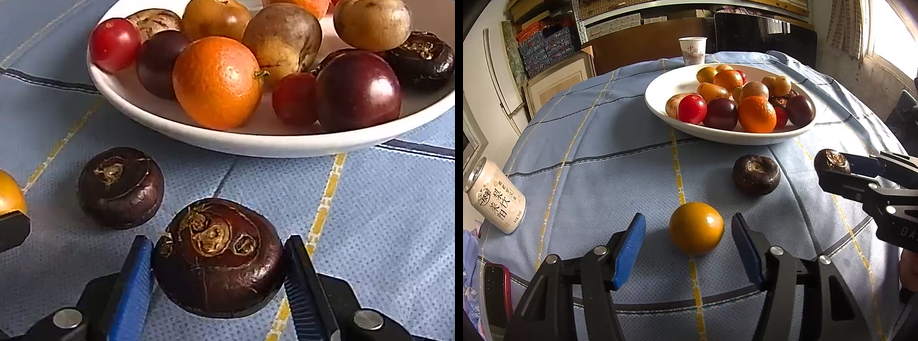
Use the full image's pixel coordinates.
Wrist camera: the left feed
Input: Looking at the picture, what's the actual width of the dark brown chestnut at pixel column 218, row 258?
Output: 0.038 meters.
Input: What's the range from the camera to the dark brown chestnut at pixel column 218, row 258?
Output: 0.107 meters.
